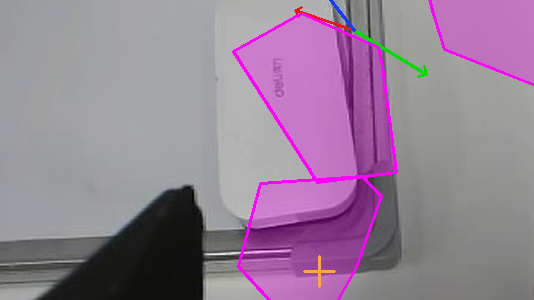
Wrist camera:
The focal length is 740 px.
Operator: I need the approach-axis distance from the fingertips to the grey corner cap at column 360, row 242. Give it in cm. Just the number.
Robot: 16.9
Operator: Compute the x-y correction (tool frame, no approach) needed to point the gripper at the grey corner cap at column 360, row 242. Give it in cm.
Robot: left 0.0, then down 12.9
